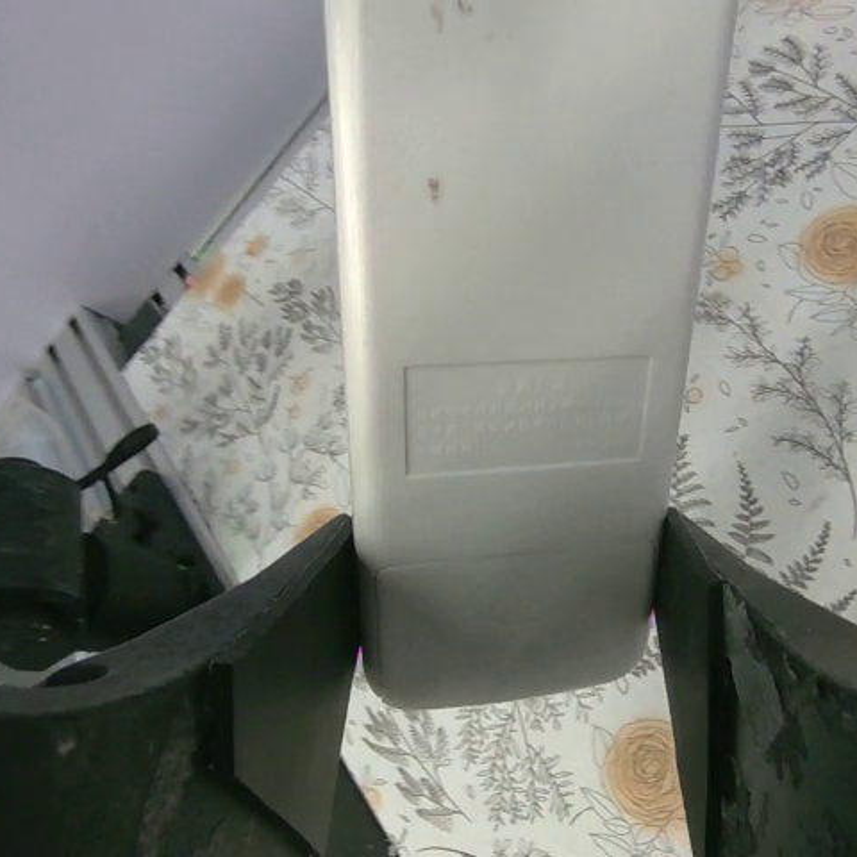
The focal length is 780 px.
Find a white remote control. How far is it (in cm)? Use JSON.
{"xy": [529, 108], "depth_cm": 9.8}
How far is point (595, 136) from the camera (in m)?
0.10
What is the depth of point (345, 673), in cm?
12.7
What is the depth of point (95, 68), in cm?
54.4
